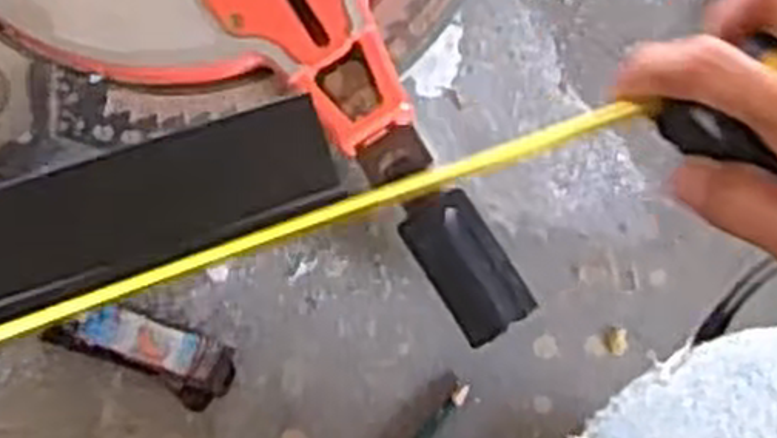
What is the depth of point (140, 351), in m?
0.644
